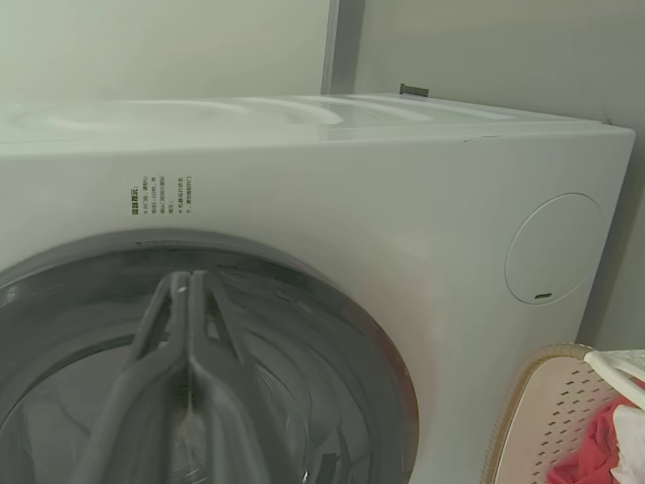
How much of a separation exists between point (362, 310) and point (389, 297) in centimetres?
4.4

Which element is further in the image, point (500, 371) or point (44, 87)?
point (44, 87)

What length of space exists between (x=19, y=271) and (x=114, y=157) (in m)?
0.12

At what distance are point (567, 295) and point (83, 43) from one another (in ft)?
2.69

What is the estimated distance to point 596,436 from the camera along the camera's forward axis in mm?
509

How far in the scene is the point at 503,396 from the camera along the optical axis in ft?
1.88

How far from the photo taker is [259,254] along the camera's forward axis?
392 mm

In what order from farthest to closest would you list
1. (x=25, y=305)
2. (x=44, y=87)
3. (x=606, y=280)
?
(x=44, y=87), (x=606, y=280), (x=25, y=305)

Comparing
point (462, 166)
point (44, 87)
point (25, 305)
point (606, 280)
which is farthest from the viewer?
point (44, 87)

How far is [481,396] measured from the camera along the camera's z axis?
0.56m

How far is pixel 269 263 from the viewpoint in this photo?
1.291 feet

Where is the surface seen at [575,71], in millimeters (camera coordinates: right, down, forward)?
(273, -187, 610)

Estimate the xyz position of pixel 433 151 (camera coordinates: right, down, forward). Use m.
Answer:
(0.092, -0.077, 0.452)

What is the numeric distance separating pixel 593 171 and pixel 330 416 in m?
0.34

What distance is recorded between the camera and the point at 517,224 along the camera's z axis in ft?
1.66

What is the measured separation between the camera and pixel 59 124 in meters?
0.45

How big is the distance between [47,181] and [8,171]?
30 millimetres

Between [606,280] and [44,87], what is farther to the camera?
[44,87]

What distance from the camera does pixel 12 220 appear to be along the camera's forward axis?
1.109 ft

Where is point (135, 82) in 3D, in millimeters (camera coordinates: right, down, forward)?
(-341, -297, 858)

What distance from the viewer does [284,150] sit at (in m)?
0.40

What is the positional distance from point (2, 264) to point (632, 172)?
60.1cm

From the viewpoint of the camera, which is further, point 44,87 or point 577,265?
point 44,87
